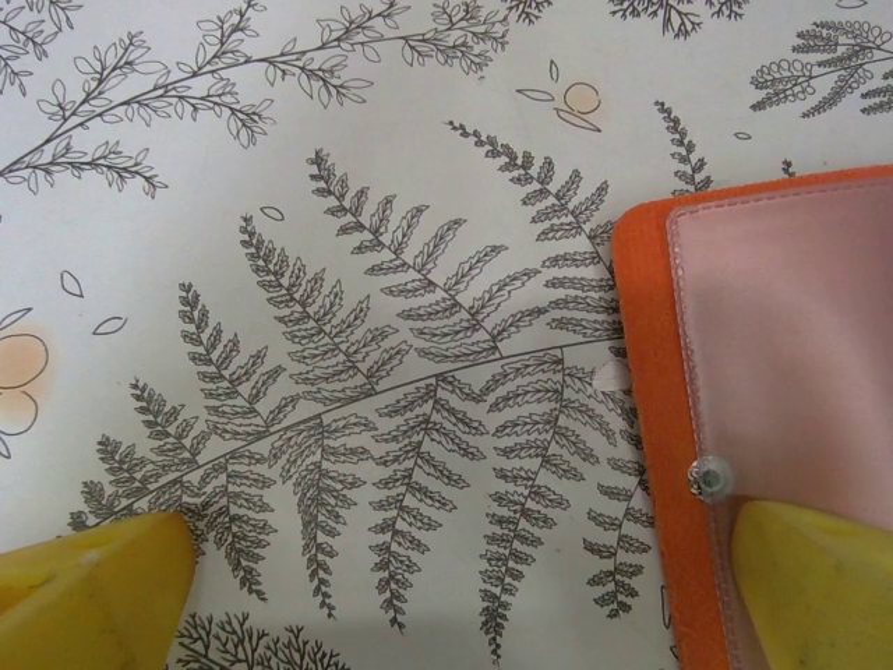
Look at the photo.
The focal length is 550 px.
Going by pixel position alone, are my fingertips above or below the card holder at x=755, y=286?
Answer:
below
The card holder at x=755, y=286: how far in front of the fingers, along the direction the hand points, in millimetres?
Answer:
approximately 24 mm
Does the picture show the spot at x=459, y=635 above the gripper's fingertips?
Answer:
no
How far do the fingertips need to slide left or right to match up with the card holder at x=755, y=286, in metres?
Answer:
right: 0.054 m
